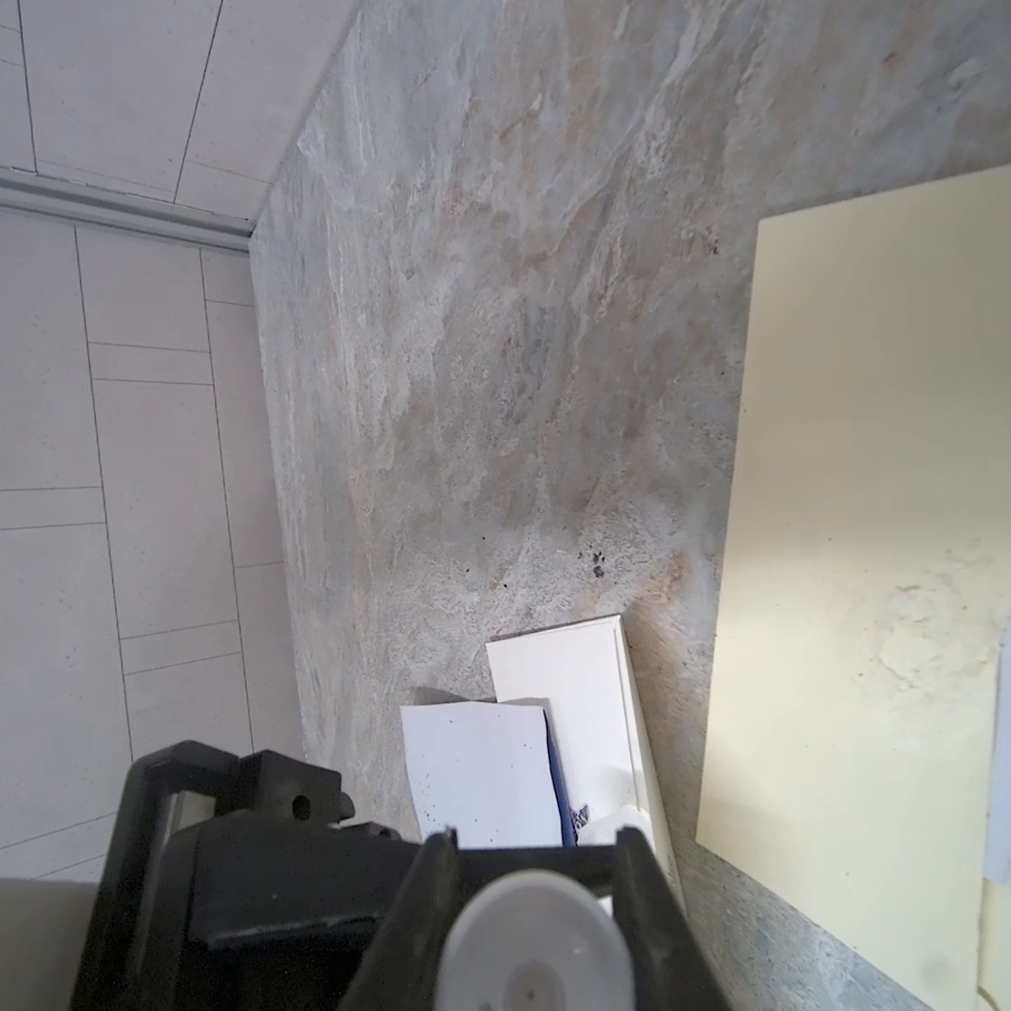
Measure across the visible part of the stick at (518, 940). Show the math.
Real size ≈ 2.1 cm
Endpoints: (446, 940), (624, 940)
Apparent size = 624 - 446 = 178 px
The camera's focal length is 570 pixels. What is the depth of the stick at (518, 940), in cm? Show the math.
Distance from the camera = focal length * real size / apparent size = 570 * 2.1 / 178 = 6.7 cm
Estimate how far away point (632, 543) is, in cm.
25.3
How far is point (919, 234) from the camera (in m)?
0.160
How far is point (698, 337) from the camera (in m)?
0.219
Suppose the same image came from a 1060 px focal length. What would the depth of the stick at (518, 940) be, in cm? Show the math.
Distance from the camera = focal length * real size / apparent size = 1060 * 2.1 / 178 = 12.5 cm
